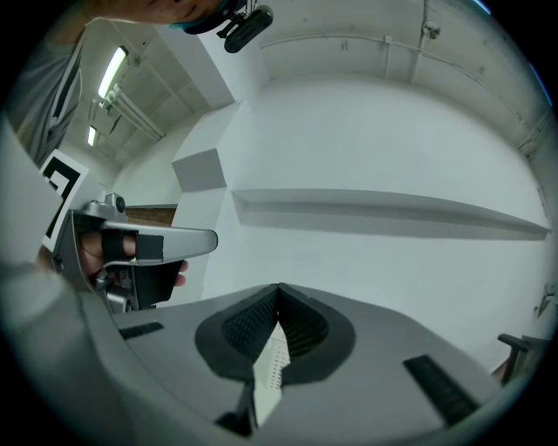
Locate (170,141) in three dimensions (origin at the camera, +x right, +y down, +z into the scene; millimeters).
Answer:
(-1521, -1128, 1364)

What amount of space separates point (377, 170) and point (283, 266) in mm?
622

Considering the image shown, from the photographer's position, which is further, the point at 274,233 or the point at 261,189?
the point at 274,233

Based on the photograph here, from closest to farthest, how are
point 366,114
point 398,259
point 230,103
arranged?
point 398,259 < point 366,114 < point 230,103

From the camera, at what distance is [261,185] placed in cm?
60.6

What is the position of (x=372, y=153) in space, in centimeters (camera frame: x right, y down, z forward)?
(44.7, -32.4, 50.7)

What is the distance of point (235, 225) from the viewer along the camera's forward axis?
0.72m

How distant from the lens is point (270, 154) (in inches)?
25.79

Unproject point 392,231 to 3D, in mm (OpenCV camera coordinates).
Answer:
(555, 47, 522)

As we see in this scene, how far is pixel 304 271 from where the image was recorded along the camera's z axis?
23.06 inches

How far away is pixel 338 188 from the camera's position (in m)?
0.50

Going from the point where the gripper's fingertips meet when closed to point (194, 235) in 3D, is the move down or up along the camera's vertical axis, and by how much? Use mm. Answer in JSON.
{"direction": "up", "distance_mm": 40}

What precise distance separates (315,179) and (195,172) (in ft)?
2.06

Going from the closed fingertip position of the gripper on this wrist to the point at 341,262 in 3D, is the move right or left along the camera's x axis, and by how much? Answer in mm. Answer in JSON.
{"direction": "right", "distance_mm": 292}

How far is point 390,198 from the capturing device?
0.48m

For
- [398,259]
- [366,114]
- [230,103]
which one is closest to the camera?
[398,259]

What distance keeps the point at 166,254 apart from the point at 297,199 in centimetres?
60.8

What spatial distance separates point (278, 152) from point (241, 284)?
72.8cm

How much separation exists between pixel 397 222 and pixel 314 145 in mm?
575

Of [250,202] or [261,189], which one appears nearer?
[261,189]

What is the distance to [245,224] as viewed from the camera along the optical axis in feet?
2.45

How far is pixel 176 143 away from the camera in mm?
1240

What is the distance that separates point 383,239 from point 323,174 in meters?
0.42

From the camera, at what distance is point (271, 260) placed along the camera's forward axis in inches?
25.38

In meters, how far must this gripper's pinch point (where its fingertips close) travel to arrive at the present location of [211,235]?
0.07

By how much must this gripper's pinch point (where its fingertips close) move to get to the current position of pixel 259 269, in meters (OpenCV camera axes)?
(-0.092, 0.193, 0.539)
